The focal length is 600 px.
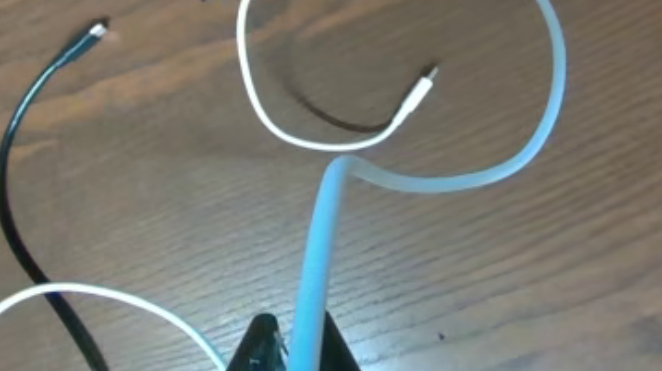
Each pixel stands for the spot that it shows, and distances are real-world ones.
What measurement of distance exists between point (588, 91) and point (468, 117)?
2.16 inches

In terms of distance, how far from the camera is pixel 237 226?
0.986 ft

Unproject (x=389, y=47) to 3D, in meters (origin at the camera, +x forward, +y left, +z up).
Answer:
(0.289, -0.027, 0.067)

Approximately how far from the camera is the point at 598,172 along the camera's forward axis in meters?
0.288

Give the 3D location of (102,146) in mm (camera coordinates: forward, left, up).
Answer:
(302, 119, 20)

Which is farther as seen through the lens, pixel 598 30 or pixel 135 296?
pixel 135 296

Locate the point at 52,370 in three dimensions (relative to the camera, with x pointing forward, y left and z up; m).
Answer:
(0.313, 0.149, -0.099)

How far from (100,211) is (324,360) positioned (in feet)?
0.845

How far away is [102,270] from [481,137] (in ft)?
0.664

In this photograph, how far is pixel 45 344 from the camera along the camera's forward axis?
0.312 meters

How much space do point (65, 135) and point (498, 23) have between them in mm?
224

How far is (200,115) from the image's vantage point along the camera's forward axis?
0.976 feet

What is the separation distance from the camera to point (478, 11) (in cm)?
28.5

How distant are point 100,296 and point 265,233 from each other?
95 millimetres

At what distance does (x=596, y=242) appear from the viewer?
11.44 inches

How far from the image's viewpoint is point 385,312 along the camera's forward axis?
0.299 metres

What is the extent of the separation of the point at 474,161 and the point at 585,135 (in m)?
0.051

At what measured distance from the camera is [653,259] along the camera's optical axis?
0.950ft

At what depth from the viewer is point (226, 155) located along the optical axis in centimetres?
29.8
